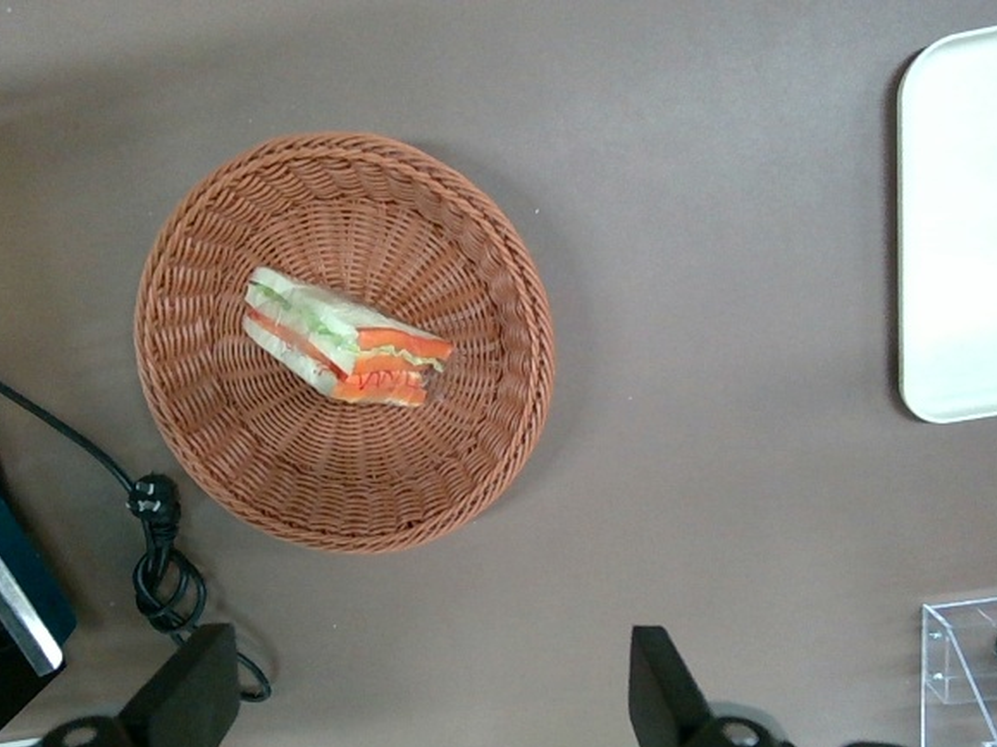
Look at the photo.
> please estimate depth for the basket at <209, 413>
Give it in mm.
Around 504 millimeters
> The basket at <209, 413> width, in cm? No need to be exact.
Around 29 centimeters
